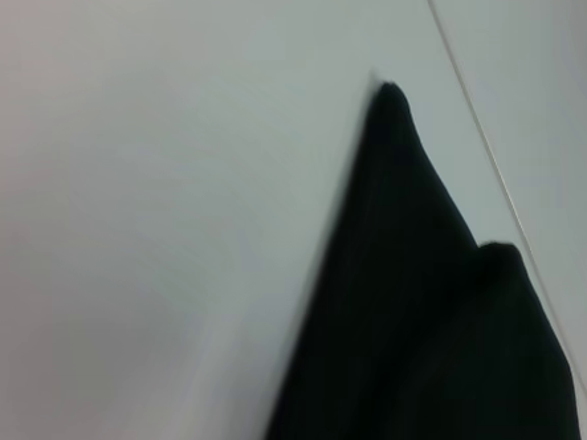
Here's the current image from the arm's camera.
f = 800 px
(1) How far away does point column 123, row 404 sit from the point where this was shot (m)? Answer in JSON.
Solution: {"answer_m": 0.158}
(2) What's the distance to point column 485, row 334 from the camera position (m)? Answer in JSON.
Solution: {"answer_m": 0.301}
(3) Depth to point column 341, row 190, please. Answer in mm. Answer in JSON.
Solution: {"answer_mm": 249}
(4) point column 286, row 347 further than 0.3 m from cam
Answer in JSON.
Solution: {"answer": false}
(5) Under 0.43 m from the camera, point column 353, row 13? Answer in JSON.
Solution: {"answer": true}
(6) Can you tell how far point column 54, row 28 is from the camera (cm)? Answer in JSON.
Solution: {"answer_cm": 15.6}
